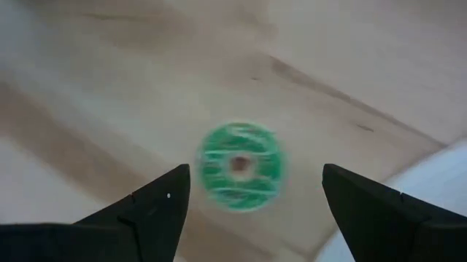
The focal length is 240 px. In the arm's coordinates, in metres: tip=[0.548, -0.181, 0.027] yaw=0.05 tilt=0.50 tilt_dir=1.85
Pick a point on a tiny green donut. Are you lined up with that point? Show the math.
Tiny green donut: at (241, 167)
Spot straight below the gripper: (259, 170)
Offset right in the picture ≈ -0.010 m
Offset up in the picture ≈ 0.002 m
Picture right, in the arm's axes = (cos(yaw), sin(yaw)) = (cos(0.05), sin(0.05)) = (0.999, 0.050)
Picture up, in the arm's axes = (-sin(yaw), cos(yaw)) = (-0.050, 0.999)
Move = offset right × picture right + offset up × picture up = -0.010 × (0.999, 0.050) + 0.002 × (-0.050, 0.999) = (-0.010, 0.001) m
Target = tip + move = (0.548, -0.181) + (-0.010, 0.001) = (0.538, -0.180) m
Distance to move = √((-0.010)² + 0.001²) = 0.010 m
Lined up (within 0.02 m)? 0.010 < 0.02, so yes
